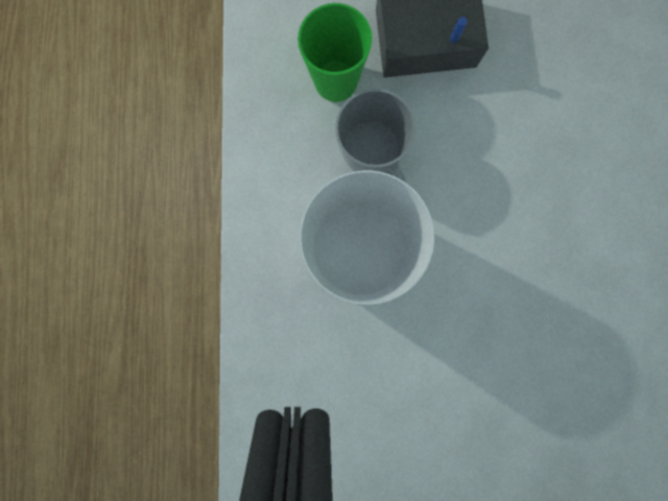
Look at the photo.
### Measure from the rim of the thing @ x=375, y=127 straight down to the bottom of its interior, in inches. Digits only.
2.8

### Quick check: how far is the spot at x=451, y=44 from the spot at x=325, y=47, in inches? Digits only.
6.0

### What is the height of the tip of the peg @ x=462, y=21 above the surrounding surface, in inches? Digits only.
1.3

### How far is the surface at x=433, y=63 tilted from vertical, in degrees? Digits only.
0

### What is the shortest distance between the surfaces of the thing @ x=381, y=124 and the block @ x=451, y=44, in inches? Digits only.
2.2

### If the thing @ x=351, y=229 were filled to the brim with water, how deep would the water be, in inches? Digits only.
5.5

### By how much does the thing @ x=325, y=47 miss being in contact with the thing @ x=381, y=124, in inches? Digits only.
0.8

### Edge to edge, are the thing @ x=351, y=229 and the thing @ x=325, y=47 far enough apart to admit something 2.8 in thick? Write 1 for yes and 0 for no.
1

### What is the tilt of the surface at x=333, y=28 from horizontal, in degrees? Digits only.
83

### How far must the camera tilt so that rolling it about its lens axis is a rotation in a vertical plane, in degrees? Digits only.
86

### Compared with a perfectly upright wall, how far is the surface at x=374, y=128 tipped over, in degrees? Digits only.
90

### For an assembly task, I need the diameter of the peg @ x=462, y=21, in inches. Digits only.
0.4

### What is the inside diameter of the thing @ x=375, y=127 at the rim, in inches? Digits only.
3.3

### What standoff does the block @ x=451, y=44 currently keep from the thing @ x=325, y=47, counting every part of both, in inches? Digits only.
1.1

